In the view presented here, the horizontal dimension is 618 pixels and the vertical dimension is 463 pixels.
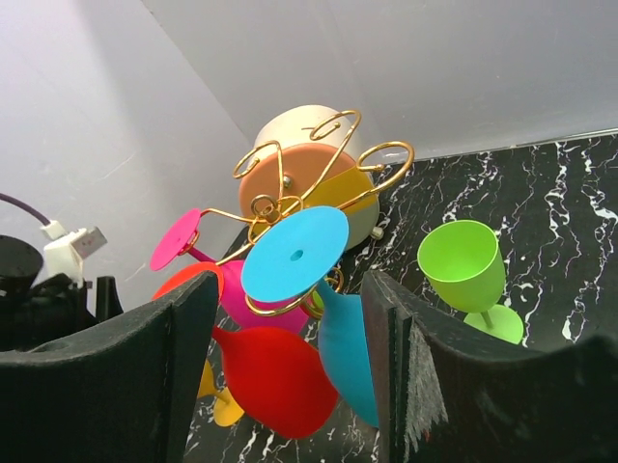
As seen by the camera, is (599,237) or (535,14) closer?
(599,237)

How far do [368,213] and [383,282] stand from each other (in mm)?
538

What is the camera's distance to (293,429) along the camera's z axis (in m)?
0.324

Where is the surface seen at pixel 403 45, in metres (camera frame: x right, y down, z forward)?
(0.170, -0.345, 0.686)

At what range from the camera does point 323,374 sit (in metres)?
0.333

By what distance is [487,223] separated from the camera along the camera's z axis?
0.610 metres

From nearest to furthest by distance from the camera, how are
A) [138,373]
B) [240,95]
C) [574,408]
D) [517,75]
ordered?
[574,408]
[138,373]
[517,75]
[240,95]

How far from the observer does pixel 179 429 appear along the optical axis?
0.104m

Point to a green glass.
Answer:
[464, 263]

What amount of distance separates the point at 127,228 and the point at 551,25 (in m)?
0.862

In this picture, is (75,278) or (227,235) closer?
(75,278)

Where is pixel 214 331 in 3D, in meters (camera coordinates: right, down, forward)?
(-0.073, 0.074, 0.293)

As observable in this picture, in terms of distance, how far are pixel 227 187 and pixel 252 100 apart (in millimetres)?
235

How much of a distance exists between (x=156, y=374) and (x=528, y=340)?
0.486 meters

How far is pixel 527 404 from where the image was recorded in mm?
45

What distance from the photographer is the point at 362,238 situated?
0.695 m

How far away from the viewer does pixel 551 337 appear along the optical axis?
445 mm

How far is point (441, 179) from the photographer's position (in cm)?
73.8
